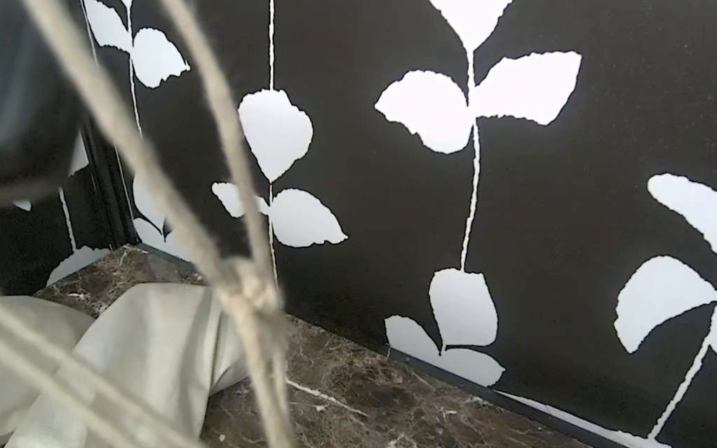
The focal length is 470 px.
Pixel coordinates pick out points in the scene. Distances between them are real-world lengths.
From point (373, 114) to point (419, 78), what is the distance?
0.06m

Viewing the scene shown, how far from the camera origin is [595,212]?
397 millimetres

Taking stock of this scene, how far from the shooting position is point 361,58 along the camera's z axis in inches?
17.54

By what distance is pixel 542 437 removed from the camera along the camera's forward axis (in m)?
0.44

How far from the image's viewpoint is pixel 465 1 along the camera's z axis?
385 millimetres

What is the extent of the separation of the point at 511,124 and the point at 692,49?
0.408ft

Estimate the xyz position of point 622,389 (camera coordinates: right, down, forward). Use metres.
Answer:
(0.247, 0.146, 0.443)

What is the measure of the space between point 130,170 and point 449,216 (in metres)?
0.48

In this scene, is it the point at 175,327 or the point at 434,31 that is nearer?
the point at 434,31

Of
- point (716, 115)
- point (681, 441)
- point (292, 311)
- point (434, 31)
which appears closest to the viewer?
point (716, 115)

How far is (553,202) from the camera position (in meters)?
0.41

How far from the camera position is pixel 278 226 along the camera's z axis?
58.1cm

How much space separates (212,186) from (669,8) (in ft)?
1.63

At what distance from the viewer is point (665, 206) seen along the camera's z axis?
1.216 feet

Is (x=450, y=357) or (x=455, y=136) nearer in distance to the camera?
(x=455, y=136)

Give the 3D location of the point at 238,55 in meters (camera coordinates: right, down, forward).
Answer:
(-0.130, -0.168, 0.512)

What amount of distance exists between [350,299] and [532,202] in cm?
24.4

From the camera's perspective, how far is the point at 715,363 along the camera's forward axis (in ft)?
1.29

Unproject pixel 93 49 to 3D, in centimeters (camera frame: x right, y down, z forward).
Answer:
(-35.0, -21.3, 62.0)

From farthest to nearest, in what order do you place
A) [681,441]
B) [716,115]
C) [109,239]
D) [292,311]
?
[109,239] → [292,311] → [681,441] → [716,115]

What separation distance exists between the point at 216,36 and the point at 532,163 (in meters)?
0.35

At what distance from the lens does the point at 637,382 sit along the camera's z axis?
0.43m

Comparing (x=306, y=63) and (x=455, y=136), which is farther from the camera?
(x=306, y=63)
